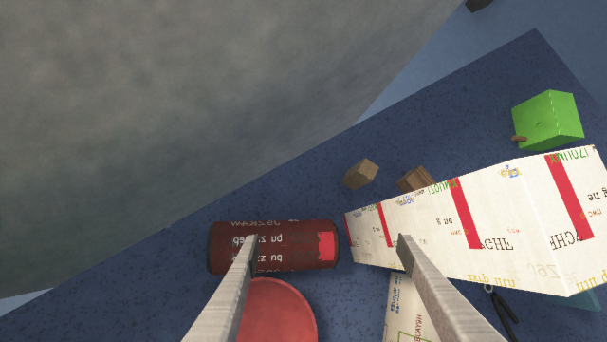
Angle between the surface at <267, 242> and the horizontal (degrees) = 6
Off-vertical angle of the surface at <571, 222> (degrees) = 90
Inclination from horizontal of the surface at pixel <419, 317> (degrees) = 32
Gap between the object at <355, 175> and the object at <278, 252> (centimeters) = 6
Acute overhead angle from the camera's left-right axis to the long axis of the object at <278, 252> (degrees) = 2
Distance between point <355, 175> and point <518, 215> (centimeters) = 19
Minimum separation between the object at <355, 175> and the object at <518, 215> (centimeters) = 3
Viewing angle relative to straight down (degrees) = 19
